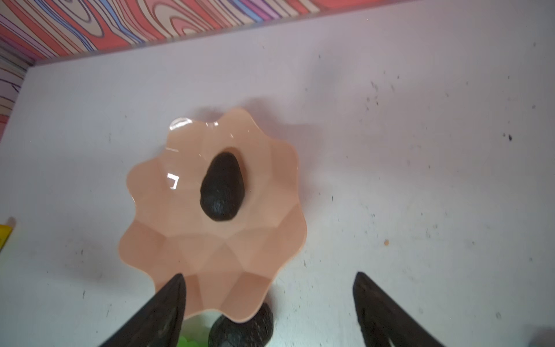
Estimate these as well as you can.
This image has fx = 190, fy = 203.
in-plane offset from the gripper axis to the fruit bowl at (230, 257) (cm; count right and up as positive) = (-4.8, -13.3)
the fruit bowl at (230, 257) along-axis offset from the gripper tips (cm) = 13.2
